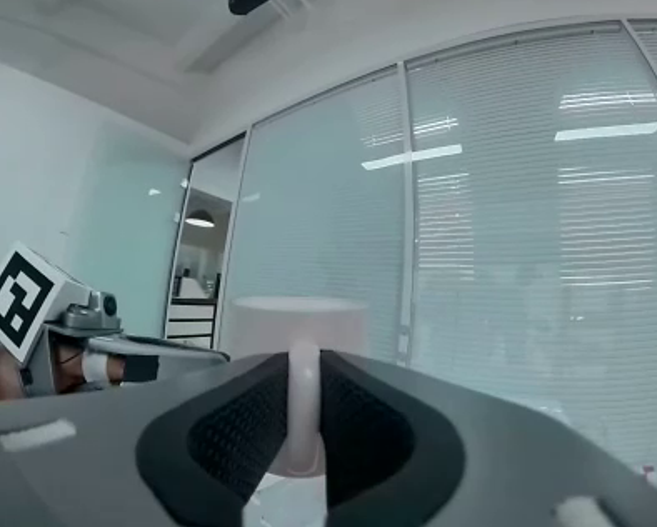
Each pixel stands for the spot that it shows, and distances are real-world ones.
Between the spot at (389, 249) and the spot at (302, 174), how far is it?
70.5 cm
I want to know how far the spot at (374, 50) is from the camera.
119.5 cm
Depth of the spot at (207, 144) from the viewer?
214.7 cm
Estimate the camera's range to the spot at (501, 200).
83.5 cm
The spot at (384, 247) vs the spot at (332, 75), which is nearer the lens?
the spot at (384, 247)
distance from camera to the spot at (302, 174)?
140.0 cm
